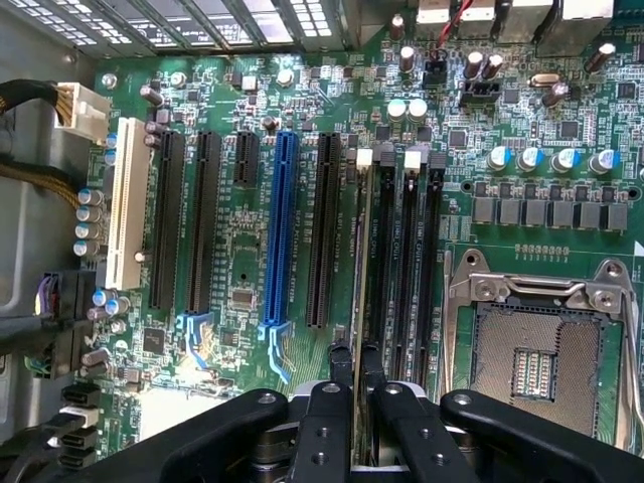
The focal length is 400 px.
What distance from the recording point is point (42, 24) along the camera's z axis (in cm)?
18.4

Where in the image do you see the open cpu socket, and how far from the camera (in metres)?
(543,352), 0.167 metres

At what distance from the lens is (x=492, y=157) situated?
168 millimetres

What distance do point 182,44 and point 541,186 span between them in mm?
184

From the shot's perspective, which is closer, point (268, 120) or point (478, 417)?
point (478, 417)

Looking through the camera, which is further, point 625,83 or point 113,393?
point 113,393

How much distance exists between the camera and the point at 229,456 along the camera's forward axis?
89 mm

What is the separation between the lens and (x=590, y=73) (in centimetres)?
16.8

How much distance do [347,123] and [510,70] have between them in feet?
0.248

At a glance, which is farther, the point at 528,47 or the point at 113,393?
the point at 113,393

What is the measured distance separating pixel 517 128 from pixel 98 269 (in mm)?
218

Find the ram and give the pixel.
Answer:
(359, 292)

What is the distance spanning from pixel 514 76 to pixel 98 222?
219 mm

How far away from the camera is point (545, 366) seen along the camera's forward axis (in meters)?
0.167

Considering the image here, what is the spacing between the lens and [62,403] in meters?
0.213

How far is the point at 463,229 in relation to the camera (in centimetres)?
17.6

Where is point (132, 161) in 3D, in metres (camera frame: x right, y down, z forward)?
(-0.094, -0.042, 0.195)

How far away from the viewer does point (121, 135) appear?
0.195m

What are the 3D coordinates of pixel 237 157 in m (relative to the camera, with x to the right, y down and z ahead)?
(-0.040, -0.043, 0.190)

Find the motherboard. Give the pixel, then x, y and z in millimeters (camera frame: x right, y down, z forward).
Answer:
[243, 253], at (-39, 3, 198)
